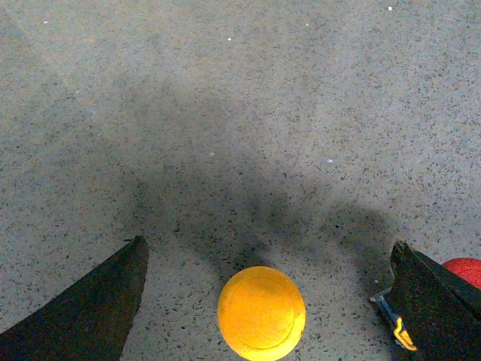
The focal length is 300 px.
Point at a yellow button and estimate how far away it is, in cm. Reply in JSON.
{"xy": [261, 312], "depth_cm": 12.5}
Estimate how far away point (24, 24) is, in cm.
36.0
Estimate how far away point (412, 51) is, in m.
0.297
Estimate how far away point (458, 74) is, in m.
0.279
